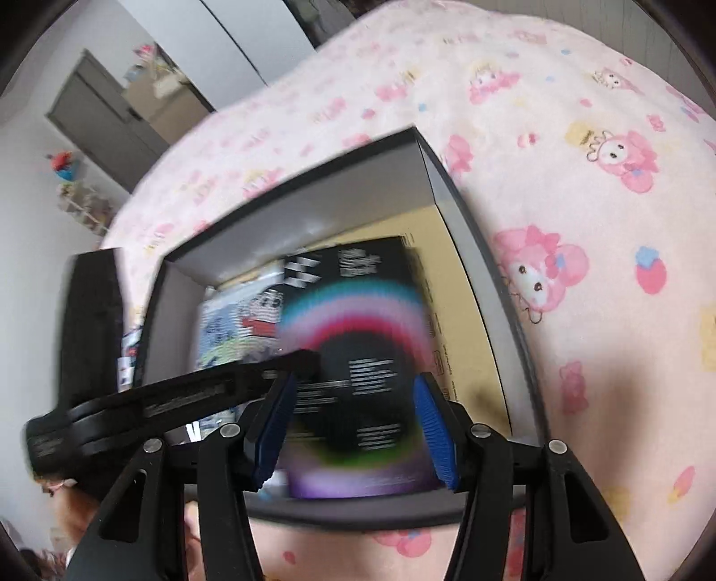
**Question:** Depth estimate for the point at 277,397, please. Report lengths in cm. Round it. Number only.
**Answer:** 9

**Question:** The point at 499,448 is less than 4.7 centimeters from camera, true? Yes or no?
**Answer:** no

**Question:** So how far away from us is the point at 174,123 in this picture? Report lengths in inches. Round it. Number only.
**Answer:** 55

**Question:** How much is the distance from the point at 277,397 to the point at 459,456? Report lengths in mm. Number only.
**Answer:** 63

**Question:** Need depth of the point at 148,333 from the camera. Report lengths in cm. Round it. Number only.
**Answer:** 22

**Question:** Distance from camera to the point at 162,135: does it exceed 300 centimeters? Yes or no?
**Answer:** no

